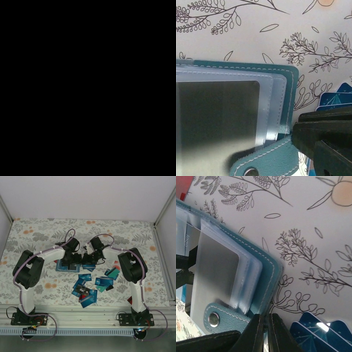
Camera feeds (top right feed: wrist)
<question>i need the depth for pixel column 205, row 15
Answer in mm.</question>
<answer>about 86 mm</answer>
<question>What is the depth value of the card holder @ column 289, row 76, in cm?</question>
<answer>about 10.8 cm</answer>
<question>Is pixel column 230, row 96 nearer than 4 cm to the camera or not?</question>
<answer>no</answer>
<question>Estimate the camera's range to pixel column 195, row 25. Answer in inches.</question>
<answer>about 3.4 in</answer>
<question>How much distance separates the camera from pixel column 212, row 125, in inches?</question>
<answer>about 3.5 in</answer>
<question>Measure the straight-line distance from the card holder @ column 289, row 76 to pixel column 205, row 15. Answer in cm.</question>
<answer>about 5.6 cm</answer>
